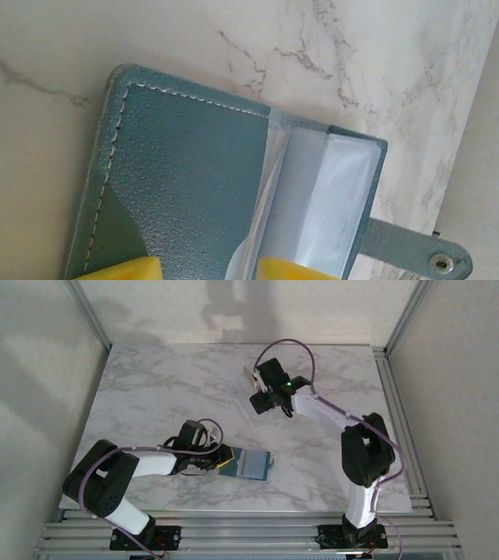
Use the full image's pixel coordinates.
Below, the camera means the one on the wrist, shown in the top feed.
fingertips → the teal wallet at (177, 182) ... 2.6 cm
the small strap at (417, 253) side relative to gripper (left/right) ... right
